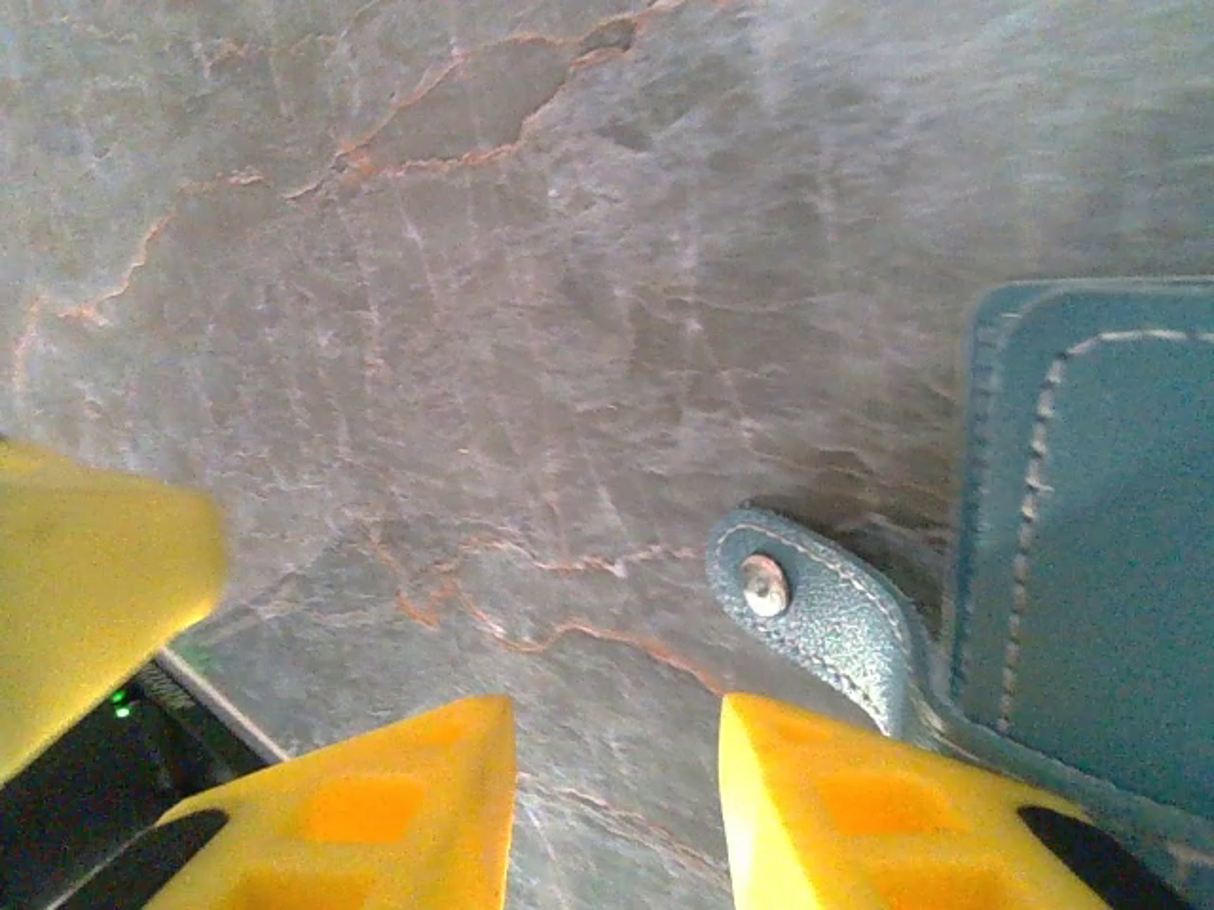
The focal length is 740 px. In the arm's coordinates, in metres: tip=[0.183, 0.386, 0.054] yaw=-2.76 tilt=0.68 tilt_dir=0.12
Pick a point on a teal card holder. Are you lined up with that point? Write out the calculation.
Teal card holder: at (1101, 531)
Where the gripper would land if lowered straight down: (744, 622)
Offset right in the image ~ 0.046 m
Offset up in the image ~ 0.031 m
Image right, in the arm's axes = (cos(yaw), sin(yaw)) = (cos(-2.76), sin(-2.76)) = (-0.928, -0.372)
Image up, in the arm's axes = (-sin(yaw), cos(yaw)) = (0.372, -0.928)
Move = offset right * image right + offset up * image up = 0.046 * (-0.928, -0.372) + 0.031 * (0.372, -0.928) = (-0.031, -0.046) m
New position = tip + move = (0.183, 0.386) + (-0.031, -0.046) = (0.152, 0.340) m
Length of the move = sqrt((-0.031)**2 + (-0.046)**2) = 0.055 m
Lined up (within 0.02 m)? 0.055 >= 0.02, so no
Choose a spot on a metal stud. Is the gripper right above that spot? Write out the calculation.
Metal stud: at (765, 586)
Where the gripper would land if lowered straight down: (744, 622)
Offset right in the image ~ 0.004 m
Offset up in the image ~ 0.008 m
Image right, in the arm's axes = (cos(yaw), sin(yaw)) = (cos(-2.76), sin(-2.76)) = (-0.928, -0.372)
Image up, in the arm's axes = (-sin(yaw), cos(yaw)) = (0.372, -0.928)
Move = offset right * image right + offset up * image up = 0.004 * (-0.928, -0.372) + 0.008 * (0.372, -0.928) = (-0.001, -0.009) m
New position = tip + move = (0.183, 0.386) + (-0.001, -0.009) = (0.182, 0.377) m
Length of the move = sqrt((-0.001)**2 + (-0.009)**2) = 0.009 m
Lined up (within 0.02 m)? 0.009 < 0.02, so yes
